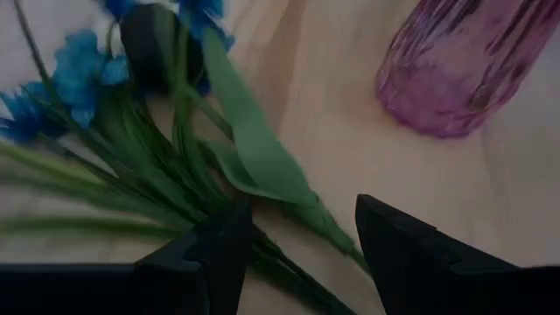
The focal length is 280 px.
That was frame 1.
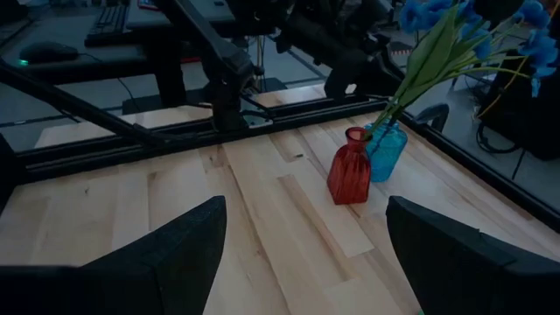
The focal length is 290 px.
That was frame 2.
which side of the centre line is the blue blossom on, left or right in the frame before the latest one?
left

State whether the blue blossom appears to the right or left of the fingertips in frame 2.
right

